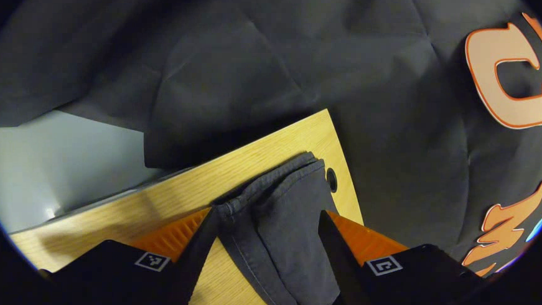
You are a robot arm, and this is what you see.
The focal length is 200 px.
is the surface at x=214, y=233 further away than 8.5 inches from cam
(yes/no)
no

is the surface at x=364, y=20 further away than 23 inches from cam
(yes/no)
no

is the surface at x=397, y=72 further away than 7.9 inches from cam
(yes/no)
yes

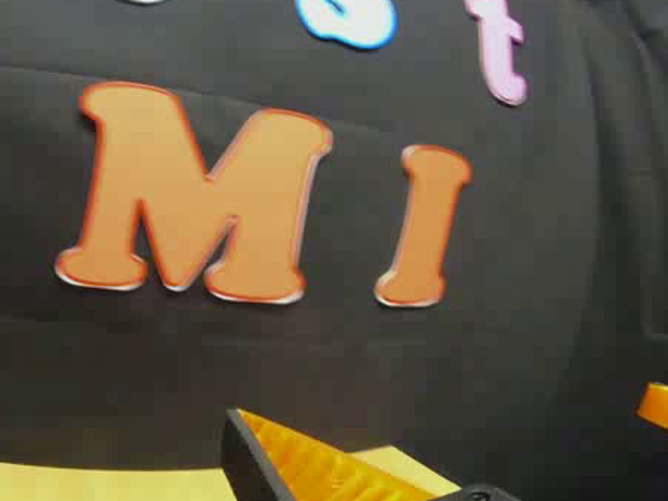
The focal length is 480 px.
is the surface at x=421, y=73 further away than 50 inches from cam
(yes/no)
no

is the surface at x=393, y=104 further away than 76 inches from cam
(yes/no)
no

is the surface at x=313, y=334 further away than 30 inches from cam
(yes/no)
yes

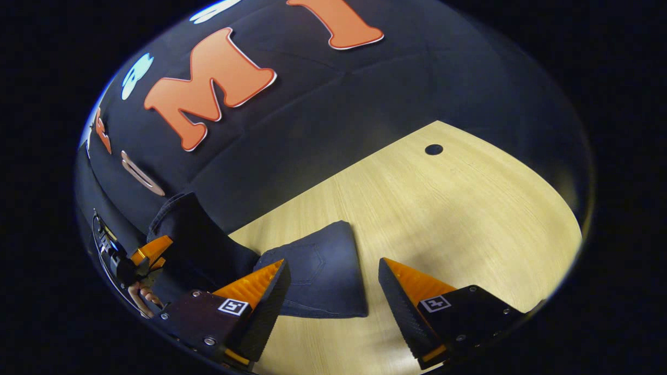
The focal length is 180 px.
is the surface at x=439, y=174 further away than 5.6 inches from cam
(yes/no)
yes

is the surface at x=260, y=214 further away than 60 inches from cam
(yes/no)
no

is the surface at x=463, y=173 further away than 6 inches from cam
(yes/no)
yes

